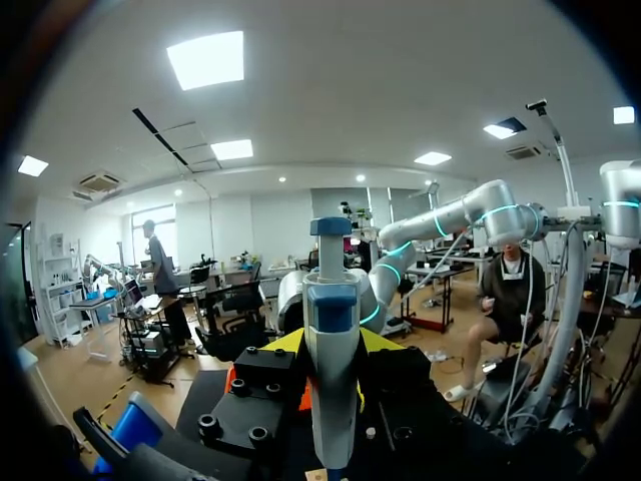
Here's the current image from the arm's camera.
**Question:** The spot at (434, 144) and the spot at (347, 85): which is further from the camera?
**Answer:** I'd go with the spot at (434, 144).

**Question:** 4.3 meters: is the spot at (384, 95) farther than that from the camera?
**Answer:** no

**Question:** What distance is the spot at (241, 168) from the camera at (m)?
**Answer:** 3.36 meters or so.

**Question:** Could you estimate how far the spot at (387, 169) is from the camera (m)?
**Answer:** The spot at (387, 169) sits about 4.34 meters away.

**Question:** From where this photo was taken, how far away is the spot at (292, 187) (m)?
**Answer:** Estimated at 5.10 meters.

